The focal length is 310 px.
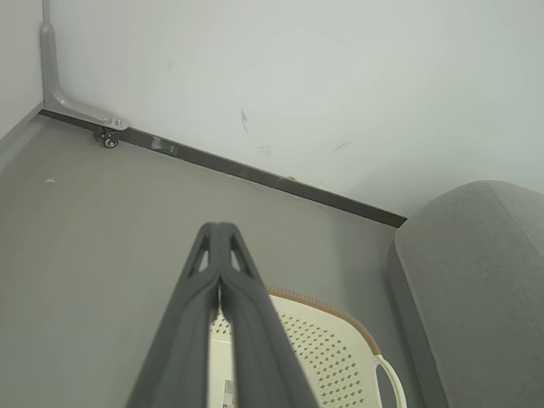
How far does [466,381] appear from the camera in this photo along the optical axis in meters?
0.520

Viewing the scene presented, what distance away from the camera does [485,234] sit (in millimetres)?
602

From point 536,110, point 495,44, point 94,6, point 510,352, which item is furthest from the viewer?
point 536,110

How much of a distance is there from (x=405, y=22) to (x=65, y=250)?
0.837m

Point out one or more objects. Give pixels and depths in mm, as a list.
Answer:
- basket (326,359): 555 mm

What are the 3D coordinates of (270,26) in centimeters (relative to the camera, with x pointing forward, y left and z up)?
(67.0, 0.3, 38.5)

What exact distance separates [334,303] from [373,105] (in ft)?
1.608

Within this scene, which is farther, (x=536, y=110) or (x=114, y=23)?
(x=536, y=110)

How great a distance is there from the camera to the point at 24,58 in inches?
22.51

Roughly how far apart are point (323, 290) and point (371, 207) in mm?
378

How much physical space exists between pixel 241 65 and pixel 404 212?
0.682 meters

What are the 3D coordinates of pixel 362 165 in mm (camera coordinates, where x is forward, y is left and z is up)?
(912, -253, 108)

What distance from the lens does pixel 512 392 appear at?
0.457 metres

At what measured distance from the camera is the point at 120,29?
2.141 feet

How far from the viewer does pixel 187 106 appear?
78.2 centimetres

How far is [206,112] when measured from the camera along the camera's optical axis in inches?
31.24

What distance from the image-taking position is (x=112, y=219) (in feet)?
2.082

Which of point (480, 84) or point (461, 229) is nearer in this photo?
point (461, 229)
